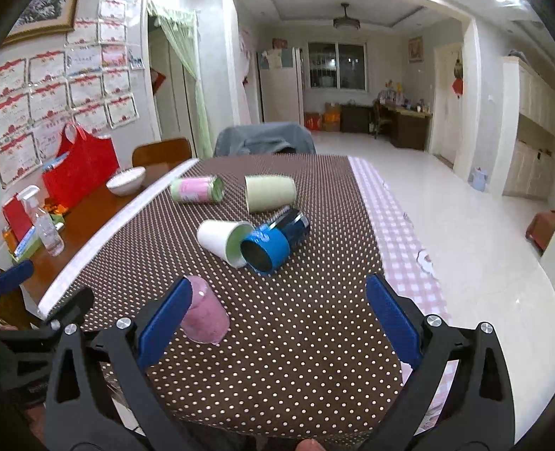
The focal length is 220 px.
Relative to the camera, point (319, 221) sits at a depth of 434 mm.
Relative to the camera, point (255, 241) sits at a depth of 303 mm.
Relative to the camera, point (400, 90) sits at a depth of 3606 mm.
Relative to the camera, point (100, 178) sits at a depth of 780 mm.
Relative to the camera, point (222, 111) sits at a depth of 2157 mm.
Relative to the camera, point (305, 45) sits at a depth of 3455 mm.
